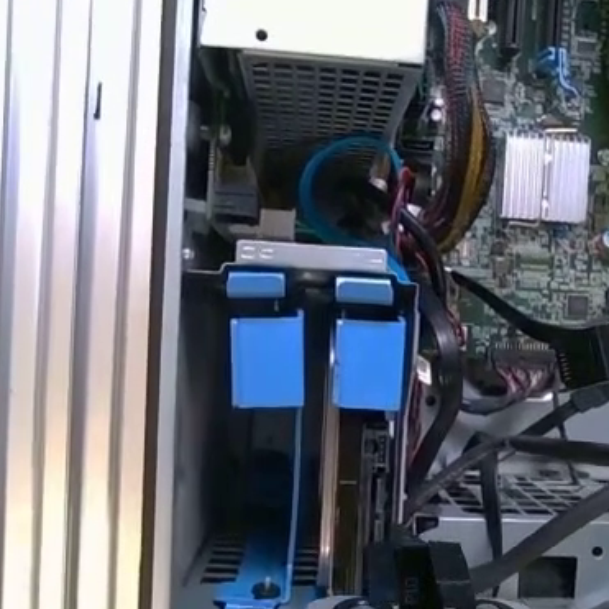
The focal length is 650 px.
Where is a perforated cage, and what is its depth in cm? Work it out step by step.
Location: (309, 100)
Edge pixels: (251, 100), (403, 113)
Size in the image = sqrt((403 - 251)^2 + (113 - 100)^2) = 153 px
True size: about 5.0 cm
Depth = focal length * true size / size in the image = 650 * 5.0 / 153 = 21.2 cm
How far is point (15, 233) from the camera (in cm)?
32.9
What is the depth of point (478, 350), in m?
0.332
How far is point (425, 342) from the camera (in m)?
0.236
